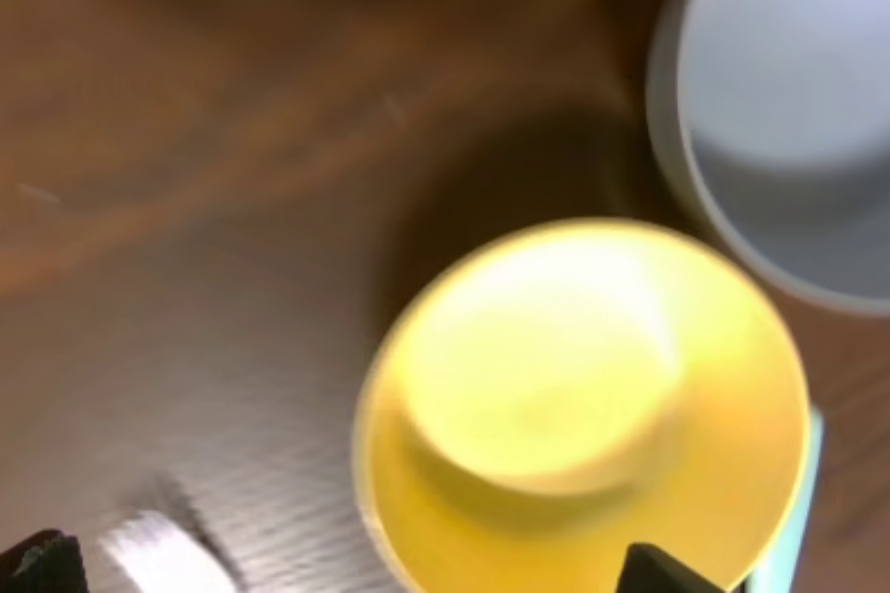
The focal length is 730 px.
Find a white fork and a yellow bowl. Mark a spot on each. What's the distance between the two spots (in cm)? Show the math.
White fork: at (184, 582), depth ≈ 24.1 cm
Yellow bowl: at (504, 533), depth ≈ 23.1 cm
Difference across the image ≈ 10.6 cm
Depth difference = 24.1 - 23.1 = 1.0 cm
Total distance = √(difference across the image² + depth difference²) = √(10.6² + 1.0²) = 10.6 cm
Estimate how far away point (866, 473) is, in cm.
24.0
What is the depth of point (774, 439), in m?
0.197
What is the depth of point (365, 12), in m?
0.207
